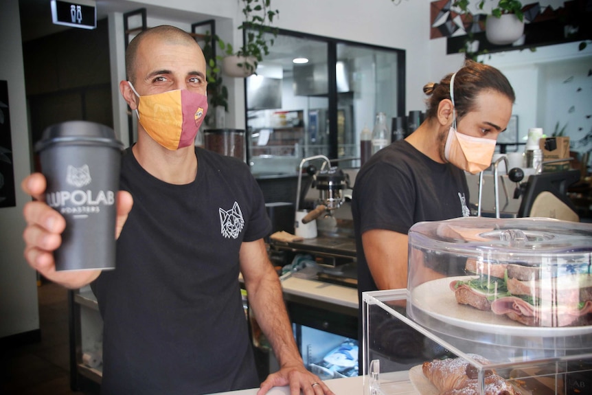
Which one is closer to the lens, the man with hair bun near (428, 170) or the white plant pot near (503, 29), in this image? man with hair bun
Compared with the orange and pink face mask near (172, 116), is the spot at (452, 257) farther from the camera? no
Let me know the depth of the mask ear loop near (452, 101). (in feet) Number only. 6
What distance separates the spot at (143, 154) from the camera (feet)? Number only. 5
